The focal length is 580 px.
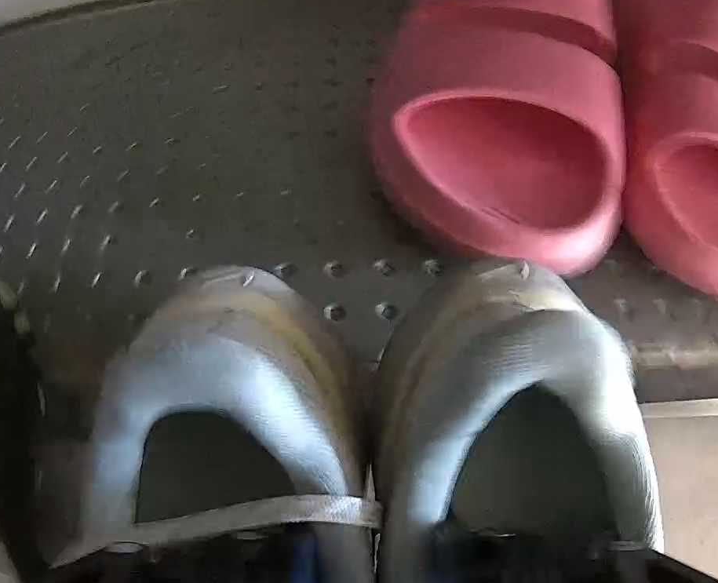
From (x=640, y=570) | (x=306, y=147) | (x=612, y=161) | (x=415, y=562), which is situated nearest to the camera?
(x=640, y=570)

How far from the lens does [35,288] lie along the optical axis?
241 mm

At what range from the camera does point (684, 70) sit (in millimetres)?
242

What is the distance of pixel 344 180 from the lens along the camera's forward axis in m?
0.27

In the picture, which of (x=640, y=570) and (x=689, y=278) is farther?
(x=689, y=278)

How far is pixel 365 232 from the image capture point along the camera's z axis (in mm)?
257

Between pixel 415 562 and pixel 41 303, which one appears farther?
pixel 41 303

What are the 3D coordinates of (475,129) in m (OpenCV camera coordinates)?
(0.049, -0.070, 0.239)

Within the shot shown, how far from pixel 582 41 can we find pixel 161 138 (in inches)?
8.52

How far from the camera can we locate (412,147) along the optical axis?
234 millimetres

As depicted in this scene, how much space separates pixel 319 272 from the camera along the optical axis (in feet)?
0.80

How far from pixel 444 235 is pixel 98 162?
0.18 meters

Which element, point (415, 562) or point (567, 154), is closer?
point (415, 562)

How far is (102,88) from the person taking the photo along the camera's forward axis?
12.48 inches

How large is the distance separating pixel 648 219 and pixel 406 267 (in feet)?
0.36

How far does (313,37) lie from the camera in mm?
340

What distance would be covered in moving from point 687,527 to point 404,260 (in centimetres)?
18.3

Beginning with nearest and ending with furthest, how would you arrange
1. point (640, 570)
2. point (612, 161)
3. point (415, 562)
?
point (640, 570), point (415, 562), point (612, 161)

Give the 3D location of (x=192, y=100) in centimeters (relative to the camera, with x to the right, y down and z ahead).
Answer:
(-9.3, -10.9, 30.7)

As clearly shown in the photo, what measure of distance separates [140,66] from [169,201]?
12.4 centimetres

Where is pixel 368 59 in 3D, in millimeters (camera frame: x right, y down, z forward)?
(5, -138, 326)

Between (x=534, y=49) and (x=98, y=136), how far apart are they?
0.23 m

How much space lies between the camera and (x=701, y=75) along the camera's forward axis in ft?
0.79
